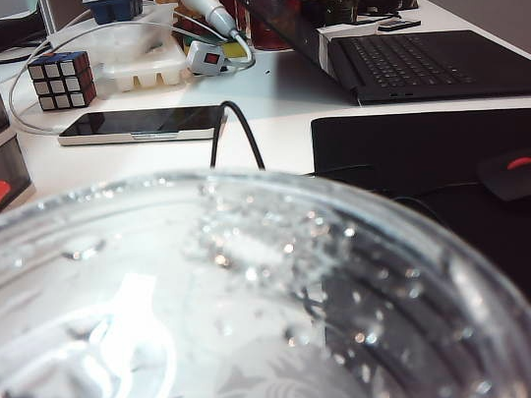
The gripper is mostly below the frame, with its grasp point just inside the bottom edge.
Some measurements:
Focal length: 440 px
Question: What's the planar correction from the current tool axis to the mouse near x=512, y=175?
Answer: It's 7.2 inches right and 1.6 inches down.

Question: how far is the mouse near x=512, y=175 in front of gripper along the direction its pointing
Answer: Around 7.9 inches forward.

